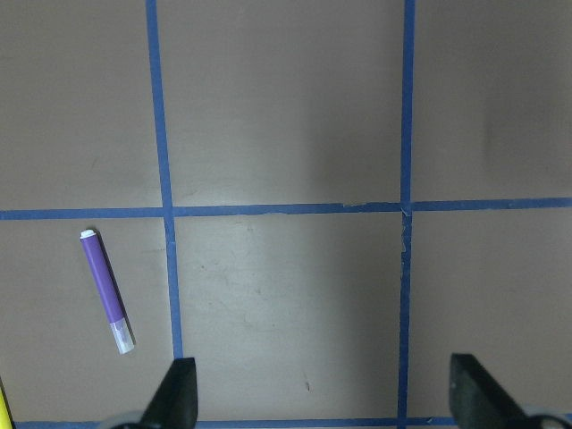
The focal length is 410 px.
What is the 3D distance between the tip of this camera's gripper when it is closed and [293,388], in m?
0.319

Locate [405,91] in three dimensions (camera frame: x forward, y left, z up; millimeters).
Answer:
(398, -112, 120)

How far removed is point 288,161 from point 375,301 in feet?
0.565

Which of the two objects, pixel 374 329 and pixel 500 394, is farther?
pixel 374 329

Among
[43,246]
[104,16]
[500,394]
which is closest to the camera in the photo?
[500,394]

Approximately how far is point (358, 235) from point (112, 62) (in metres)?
0.294

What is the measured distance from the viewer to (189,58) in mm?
395

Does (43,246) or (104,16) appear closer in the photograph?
(104,16)

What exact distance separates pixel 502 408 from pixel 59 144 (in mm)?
431

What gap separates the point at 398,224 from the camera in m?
0.420

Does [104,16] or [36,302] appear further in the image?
[36,302]

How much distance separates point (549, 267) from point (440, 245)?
116 millimetres

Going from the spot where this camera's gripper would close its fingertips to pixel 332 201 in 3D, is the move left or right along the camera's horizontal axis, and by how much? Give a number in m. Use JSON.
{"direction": "right", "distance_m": 0.031}

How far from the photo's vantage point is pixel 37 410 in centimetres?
46.0

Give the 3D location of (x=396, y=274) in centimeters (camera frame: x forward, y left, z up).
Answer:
(42.9, -11.2, -6.1)

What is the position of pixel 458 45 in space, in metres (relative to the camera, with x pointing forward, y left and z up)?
(0.390, -0.160, 0.161)

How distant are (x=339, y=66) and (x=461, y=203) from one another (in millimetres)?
181

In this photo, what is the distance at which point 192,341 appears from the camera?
0.444 m

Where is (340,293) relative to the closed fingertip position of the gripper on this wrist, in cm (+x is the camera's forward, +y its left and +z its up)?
(27.3, -4.1, -2.3)

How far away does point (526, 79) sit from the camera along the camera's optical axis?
0.394 meters

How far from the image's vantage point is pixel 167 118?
404 millimetres

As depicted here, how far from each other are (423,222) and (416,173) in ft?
0.166

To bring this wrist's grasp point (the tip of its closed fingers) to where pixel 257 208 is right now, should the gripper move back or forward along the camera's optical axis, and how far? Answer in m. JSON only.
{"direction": "forward", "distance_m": 0.258}

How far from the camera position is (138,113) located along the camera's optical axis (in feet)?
1.325

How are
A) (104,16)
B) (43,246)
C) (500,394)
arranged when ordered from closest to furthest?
1. (500,394)
2. (104,16)
3. (43,246)

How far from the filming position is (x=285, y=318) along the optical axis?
43.8cm

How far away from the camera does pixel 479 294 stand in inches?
16.98
